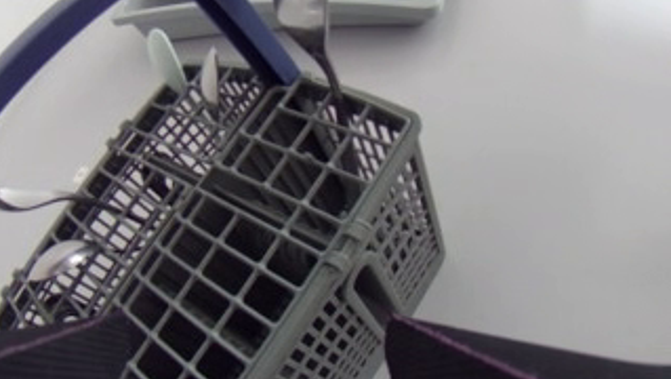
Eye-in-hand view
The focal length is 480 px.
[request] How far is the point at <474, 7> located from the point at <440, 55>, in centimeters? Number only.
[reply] 6.5
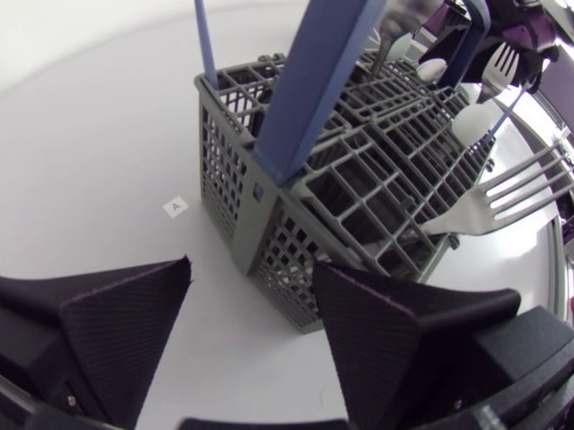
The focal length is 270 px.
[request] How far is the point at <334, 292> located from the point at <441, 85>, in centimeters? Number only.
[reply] 24.4
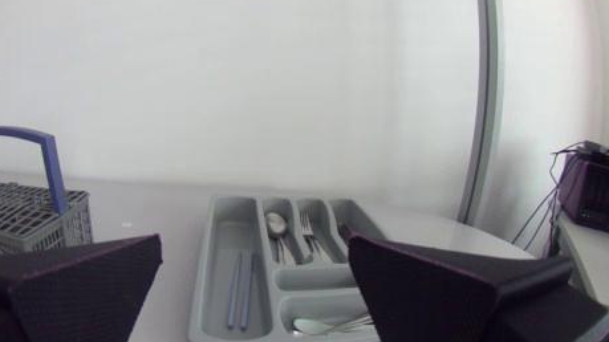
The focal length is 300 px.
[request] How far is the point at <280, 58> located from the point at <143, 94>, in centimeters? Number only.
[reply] 37.8
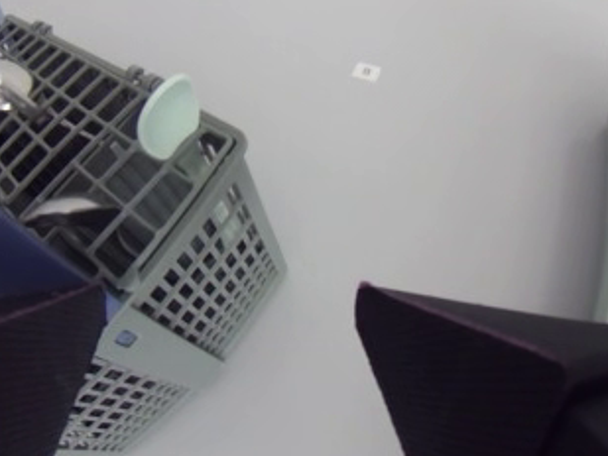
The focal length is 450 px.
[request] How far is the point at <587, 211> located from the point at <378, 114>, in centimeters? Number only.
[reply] 15.0
